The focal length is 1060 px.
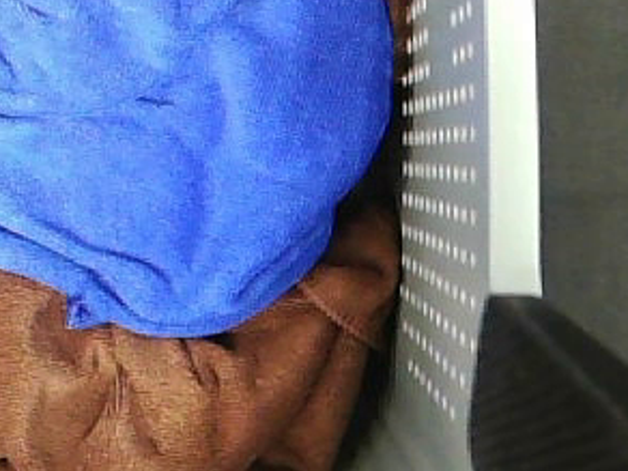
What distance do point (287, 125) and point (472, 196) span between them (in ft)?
0.29

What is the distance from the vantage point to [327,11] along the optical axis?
0.33 metres

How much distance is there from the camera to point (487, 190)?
249 millimetres

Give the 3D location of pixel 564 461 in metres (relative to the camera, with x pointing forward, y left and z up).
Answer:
(0.102, -0.022, -0.020)

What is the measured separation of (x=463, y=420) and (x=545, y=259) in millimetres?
144

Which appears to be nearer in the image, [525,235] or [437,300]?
[525,235]

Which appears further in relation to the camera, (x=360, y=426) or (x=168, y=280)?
(x=360, y=426)

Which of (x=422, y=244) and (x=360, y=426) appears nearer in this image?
(x=422, y=244)

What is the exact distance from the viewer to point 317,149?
0.34 metres

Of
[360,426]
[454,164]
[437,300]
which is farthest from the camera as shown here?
[360,426]

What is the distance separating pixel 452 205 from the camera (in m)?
0.29

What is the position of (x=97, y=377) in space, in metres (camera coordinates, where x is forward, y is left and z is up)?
(0.337, 0.068, -0.044)

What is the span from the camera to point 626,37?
0.41 m

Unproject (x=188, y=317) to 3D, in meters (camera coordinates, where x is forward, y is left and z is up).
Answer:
(0.338, 0.040, -0.026)

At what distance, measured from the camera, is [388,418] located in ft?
1.22

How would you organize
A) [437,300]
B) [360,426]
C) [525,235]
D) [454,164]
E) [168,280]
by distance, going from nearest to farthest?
[525,235], [454,164], [437,300], [168,280], [360,426]

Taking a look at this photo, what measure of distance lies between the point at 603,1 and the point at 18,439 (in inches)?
10.22

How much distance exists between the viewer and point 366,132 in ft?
1.11

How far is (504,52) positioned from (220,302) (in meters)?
0.13

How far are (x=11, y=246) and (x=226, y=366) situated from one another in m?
0.08

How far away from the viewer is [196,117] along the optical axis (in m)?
0.34

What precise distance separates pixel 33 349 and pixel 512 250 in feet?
0.52

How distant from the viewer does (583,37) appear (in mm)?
404
